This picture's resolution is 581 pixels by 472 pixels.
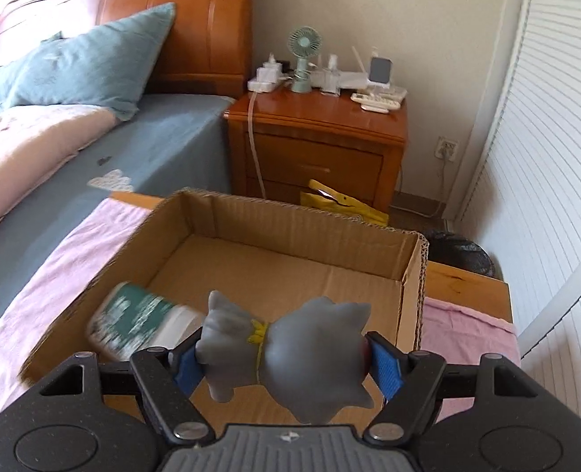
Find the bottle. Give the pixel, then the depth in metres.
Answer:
(141,323), 0.217 metres

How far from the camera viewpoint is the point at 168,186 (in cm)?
69.4

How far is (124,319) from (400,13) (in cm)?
110.2

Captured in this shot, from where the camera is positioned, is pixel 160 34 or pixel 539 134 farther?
pixel 160 34

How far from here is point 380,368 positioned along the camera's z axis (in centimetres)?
10.7

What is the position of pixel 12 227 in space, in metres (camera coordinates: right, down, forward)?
(-0.565, -0.029, 0.498)

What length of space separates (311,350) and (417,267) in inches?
7.43

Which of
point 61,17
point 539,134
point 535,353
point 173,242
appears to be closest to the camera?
point 173,242

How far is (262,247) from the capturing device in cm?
34.6

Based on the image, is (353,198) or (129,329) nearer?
(129,329)

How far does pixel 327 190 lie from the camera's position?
871 mm

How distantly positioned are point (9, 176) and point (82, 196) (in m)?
0.197

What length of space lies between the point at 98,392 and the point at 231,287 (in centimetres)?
24.7

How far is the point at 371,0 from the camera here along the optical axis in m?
0.837

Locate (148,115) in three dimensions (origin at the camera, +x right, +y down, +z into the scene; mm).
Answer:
(-406, -352, 847)

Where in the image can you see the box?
(412, 291)

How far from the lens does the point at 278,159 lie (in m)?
0.870

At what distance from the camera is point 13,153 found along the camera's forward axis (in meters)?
0.529

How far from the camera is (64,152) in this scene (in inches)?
25.80
